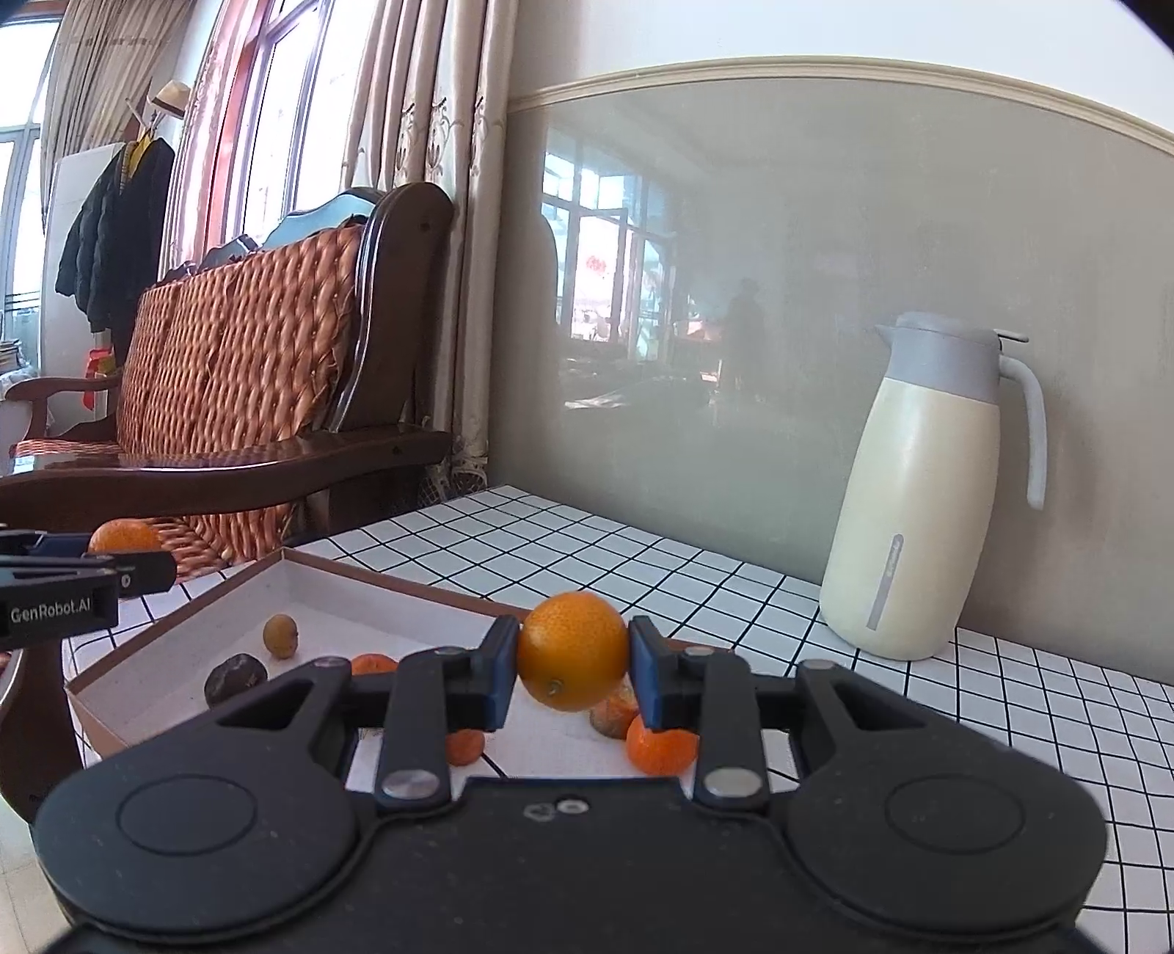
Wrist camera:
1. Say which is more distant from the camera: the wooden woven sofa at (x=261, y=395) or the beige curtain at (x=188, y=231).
Given the wooden woven sofa at (x=261, y=395) and the beige curtain at (x=188, y=231), the farther one from the lens is the beige curtain.
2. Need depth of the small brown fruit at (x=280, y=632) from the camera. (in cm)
The z-distance from the camera to the small brown fruit at (x=280, y=632) is 31.2 cm.
